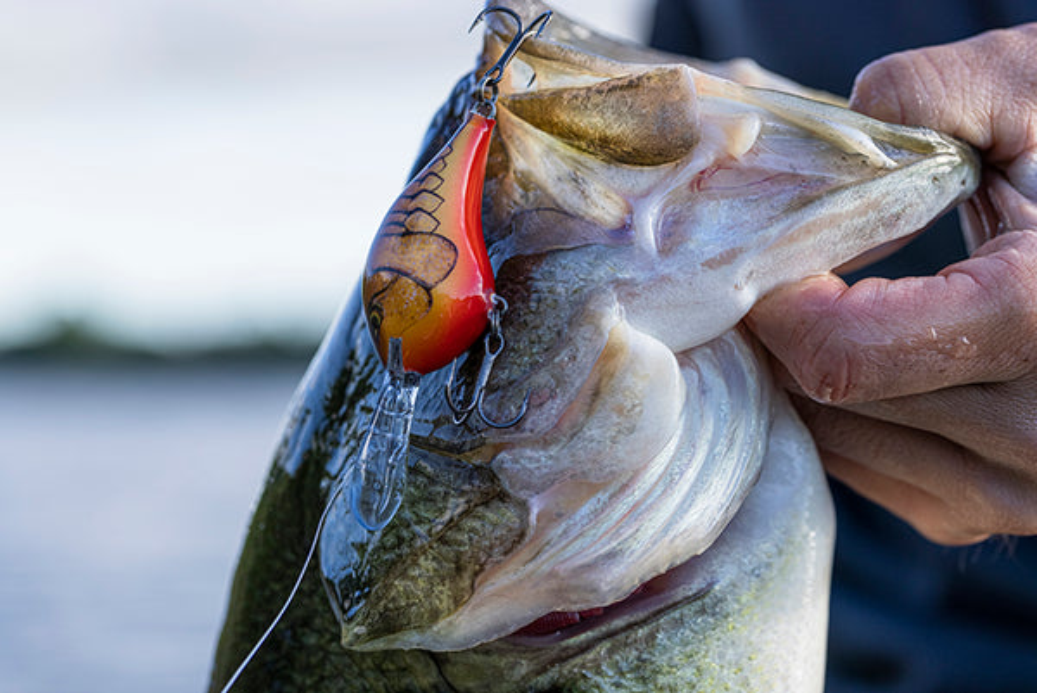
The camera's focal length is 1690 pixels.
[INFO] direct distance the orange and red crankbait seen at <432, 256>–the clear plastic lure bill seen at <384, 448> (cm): 3.5
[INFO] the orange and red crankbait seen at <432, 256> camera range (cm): 28.0
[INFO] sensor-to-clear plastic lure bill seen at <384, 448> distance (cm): 29.1
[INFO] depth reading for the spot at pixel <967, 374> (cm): 30.0
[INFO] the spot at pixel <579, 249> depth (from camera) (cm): 28.9
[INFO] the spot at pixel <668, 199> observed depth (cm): 29.1
